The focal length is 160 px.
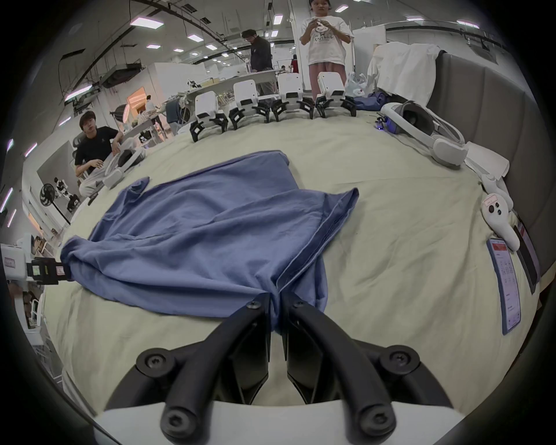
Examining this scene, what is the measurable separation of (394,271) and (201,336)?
205 mm

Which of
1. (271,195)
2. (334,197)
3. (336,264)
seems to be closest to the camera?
(336,264)

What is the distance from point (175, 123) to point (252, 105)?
2024 millimetres

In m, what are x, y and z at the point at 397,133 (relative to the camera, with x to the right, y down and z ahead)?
(0.348, -0.260, 0.351)

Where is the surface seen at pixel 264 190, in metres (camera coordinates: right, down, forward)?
(-0.020, -0.047, 0.238)

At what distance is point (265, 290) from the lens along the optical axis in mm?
131

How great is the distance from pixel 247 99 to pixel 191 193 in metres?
0.46

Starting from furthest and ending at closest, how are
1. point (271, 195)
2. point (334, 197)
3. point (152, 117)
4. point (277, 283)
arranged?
point (152, 117), point (271, 195), point (334, 197), point (277, 283)

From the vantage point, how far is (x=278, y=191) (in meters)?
0.23

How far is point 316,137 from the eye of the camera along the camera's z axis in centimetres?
36.9

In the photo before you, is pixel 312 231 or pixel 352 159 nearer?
pixel 312 231

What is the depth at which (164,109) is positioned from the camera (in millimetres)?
1472

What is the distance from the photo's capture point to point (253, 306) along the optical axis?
84mm

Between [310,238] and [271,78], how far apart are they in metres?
2.27

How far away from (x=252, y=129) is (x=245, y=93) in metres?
0.17

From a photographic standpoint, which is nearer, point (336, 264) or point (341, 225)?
point (336, 264)

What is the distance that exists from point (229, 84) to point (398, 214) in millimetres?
2249

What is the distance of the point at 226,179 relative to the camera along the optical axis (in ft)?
0.92

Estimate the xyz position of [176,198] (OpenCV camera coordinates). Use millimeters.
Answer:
(-190, -46, 268)

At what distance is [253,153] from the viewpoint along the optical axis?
0.30m

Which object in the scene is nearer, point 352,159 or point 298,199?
point 298,199

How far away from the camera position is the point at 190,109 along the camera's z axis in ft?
5.65

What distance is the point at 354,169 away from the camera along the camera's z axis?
25.8cm
